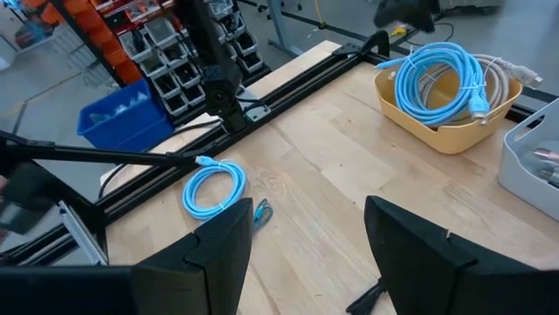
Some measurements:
the yellow bin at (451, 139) lateral position vs fingertips: 0.252 m to the right
estimated depth of the yellow bin: 0.434 m
